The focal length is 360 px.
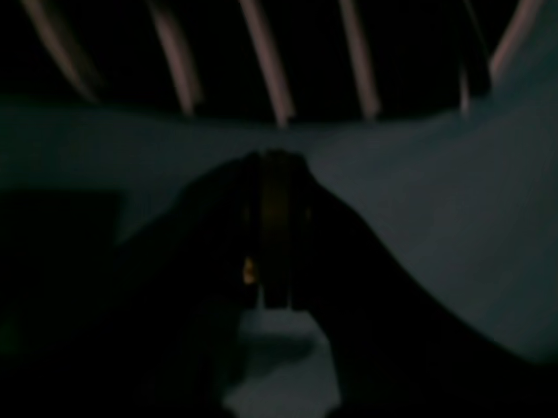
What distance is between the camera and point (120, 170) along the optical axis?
0.380 ft

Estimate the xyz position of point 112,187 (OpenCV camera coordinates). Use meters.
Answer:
(-0.054, -0.007, 0.118)

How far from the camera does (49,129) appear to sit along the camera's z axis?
107mm

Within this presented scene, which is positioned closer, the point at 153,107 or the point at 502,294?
the point at 153,107

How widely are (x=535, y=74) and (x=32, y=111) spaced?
0.526ft

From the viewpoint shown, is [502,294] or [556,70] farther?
[502,294]

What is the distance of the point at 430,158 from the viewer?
0.131 metres

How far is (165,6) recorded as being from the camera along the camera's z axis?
9.5 centimetres

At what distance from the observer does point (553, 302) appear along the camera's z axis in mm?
187

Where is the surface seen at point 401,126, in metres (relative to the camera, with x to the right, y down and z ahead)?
(0.042, -0.028, 0.123)

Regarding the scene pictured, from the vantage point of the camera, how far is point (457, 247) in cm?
15.6

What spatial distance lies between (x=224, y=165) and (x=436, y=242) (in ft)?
0.309

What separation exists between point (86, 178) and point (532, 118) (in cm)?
15.5

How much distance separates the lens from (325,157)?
4.91 inches

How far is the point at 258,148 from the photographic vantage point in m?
0.119

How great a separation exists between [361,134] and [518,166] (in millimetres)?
67

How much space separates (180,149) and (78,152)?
3.0 centimetres

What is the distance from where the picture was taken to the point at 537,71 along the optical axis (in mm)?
120

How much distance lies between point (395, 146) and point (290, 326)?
0.090 metres

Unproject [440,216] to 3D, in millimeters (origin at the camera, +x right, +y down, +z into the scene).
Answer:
(65, 3, 145)

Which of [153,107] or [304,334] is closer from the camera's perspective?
[153,107]
